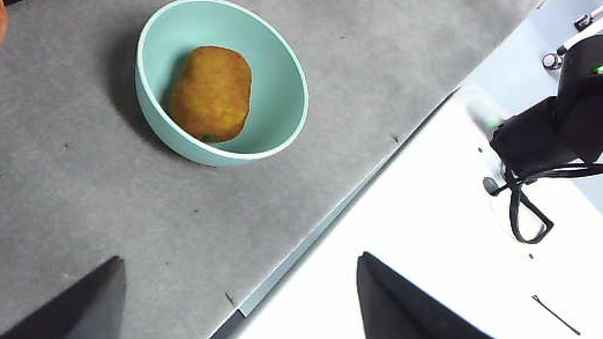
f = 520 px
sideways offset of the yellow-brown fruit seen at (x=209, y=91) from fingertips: 23 millimeters to the left
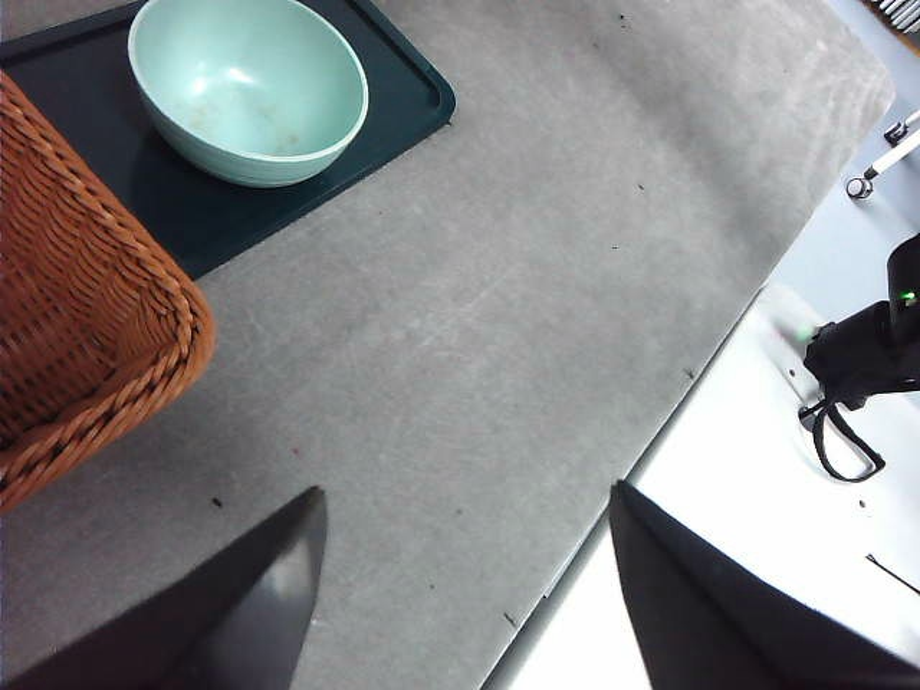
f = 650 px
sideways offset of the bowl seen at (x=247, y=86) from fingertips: 137 millimeters to the left
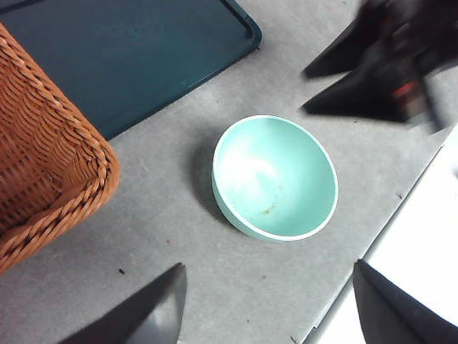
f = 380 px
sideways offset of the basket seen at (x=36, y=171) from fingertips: 185 millimeters to the left
